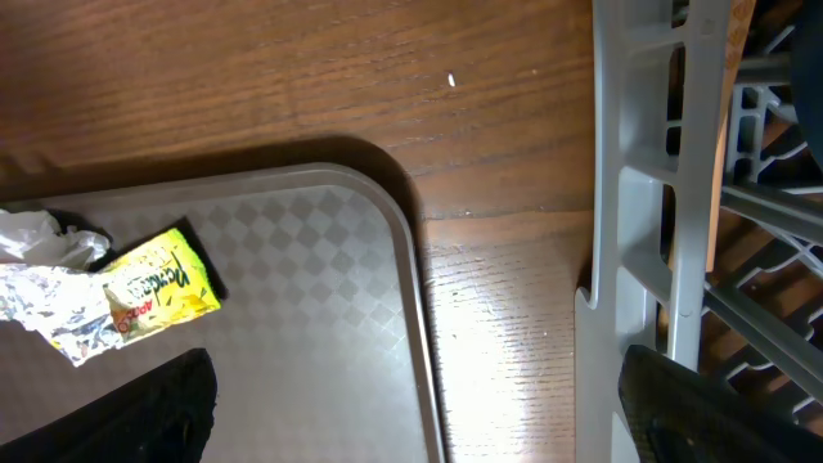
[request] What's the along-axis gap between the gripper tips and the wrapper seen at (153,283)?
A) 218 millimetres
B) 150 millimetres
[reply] B
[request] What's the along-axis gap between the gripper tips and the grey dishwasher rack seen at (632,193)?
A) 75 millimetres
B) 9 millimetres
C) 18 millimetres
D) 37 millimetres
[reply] A
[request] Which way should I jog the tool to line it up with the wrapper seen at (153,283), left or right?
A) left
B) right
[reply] A
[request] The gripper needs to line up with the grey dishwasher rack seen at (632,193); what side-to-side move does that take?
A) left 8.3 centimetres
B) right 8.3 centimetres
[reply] B
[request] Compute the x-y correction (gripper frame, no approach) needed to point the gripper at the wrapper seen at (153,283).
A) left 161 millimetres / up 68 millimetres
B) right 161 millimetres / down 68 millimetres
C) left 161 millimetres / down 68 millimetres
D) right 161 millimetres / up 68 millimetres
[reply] C
